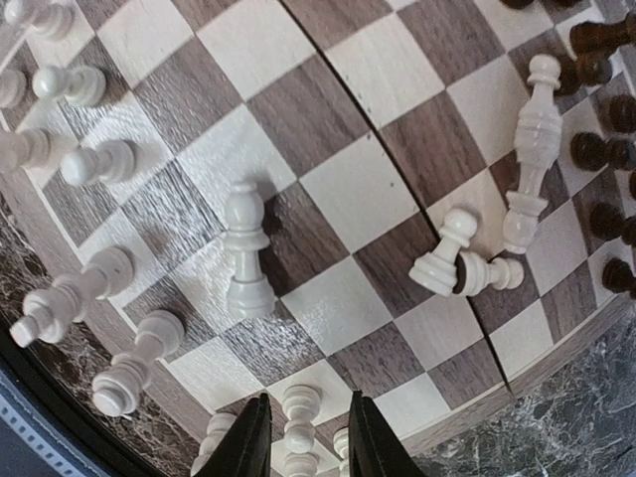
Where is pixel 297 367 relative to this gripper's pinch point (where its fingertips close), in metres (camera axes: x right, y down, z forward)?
(-0.005, -0.002, 0.034)

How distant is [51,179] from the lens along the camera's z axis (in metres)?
0.109

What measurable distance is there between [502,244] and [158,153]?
0.417 ft

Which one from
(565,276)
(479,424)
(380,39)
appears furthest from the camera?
(479,424)

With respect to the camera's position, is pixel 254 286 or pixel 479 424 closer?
pixel 254 286

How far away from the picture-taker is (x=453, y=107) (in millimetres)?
100

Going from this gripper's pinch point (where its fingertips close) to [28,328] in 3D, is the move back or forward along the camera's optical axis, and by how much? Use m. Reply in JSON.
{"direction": "back", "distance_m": 0.027}

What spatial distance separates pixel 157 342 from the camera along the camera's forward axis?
110 millimetres

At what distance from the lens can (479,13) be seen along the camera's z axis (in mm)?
90

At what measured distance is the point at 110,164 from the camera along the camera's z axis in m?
0.097

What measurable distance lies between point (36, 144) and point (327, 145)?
0.366ft

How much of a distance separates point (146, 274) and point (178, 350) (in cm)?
3.4

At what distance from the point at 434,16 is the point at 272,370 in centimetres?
14.3

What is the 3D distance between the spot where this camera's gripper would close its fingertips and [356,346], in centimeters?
3.7

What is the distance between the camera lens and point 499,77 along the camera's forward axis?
0.315 feet

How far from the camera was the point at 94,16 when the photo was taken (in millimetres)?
92

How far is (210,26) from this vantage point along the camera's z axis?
0.309 feet

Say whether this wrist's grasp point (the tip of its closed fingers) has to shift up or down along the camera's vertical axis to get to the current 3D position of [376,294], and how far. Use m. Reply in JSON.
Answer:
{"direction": "up", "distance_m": 0.032}

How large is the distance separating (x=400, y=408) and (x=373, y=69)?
0.135m

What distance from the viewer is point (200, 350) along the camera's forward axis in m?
0.128

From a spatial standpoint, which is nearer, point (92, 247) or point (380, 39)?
point (380, 39)

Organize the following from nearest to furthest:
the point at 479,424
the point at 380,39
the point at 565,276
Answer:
the point at 380,39, the point at 565,276, the point at 479,424

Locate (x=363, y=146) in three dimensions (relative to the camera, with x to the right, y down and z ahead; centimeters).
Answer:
(1.7, -2.9, 10.4)

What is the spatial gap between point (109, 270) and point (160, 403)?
7.4 centimetres

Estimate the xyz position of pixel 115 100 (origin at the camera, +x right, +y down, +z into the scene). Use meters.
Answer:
(-0.069, -0.049, 0.101)

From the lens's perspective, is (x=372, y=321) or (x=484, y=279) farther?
(x=372, y=321)

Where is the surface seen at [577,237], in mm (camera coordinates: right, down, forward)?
(112, -1, 111)
